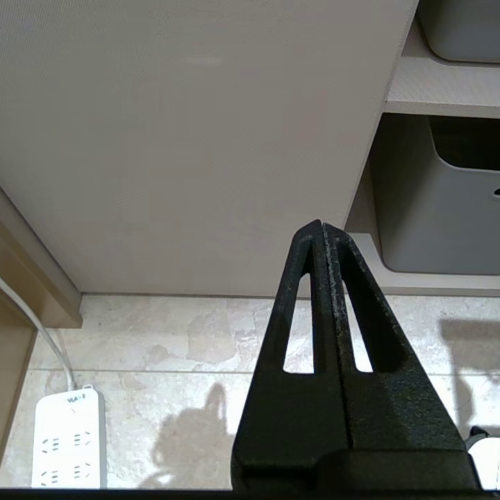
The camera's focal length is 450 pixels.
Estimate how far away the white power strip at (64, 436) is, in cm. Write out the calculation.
Actual size ≈ 10.3 cm
Edges: (34, 436), (102, 436)
Size in the image = 102 - 34 = 68 px
Distance = focal length · actual size / size in the image = 450 · 10.3 / 68 = 68.2 cm
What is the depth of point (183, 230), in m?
0.616
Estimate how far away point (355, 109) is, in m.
0.428
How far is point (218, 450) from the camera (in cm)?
71.0
